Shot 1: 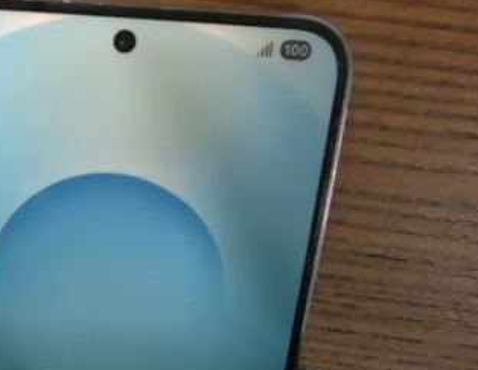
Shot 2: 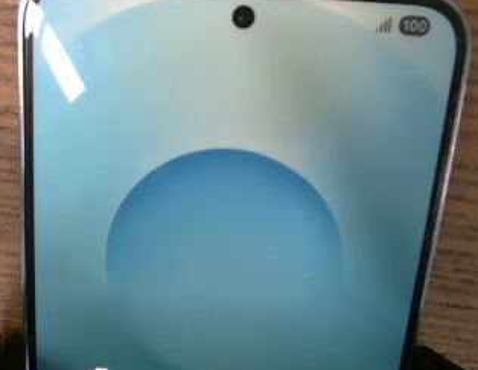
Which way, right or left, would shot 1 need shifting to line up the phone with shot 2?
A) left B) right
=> B
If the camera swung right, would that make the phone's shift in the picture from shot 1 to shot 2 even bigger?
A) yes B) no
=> B
